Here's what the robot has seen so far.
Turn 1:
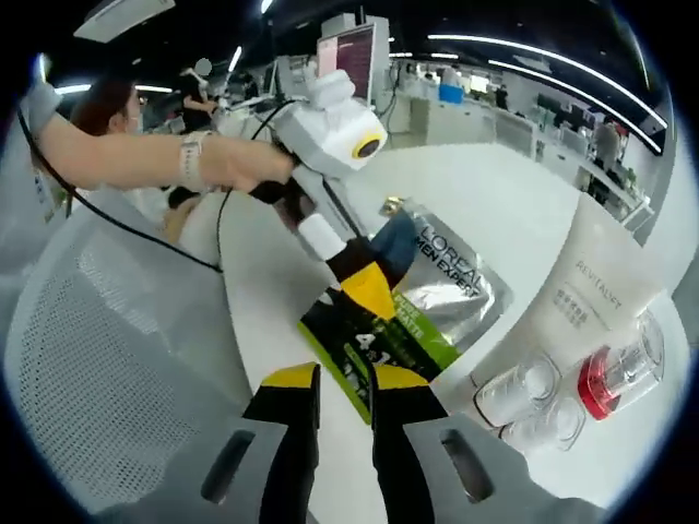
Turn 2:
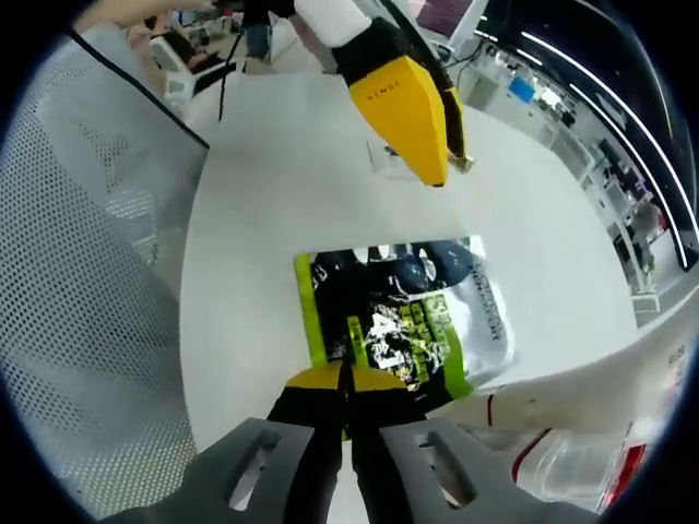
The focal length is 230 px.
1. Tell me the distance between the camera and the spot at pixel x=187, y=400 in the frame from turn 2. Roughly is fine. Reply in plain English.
The spot at pixel x=187, y=400 in the frame from turn 2 sits about 94 millimeters away.
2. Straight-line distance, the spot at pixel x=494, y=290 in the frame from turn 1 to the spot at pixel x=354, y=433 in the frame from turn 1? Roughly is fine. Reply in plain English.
About 157 millimeters, straight-line.
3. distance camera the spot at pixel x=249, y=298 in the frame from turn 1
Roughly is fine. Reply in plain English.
Somewhere near 258 millimeters.
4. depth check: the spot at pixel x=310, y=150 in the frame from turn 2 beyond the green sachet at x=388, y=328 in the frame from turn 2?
yes
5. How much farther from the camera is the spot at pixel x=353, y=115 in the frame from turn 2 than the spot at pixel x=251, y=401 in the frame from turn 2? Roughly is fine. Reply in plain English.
Roughly 158 millimeters farther from the camera.
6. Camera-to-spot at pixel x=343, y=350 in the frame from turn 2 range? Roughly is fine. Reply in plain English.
Depth: 127 millimeters.
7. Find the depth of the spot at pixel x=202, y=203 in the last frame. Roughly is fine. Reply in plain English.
It's 157 millimeters away.
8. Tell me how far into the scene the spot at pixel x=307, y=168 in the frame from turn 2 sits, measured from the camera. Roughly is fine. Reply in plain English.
The depth is 194 millimeters.
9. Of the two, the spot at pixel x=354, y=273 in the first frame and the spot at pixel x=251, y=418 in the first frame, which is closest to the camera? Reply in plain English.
The spot at pixel x=251, y=418 in the first frame is closer to the camera.
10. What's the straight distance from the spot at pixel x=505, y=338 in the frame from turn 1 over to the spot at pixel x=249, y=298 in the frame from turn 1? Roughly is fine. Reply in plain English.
Best guess: 260 millimeters.
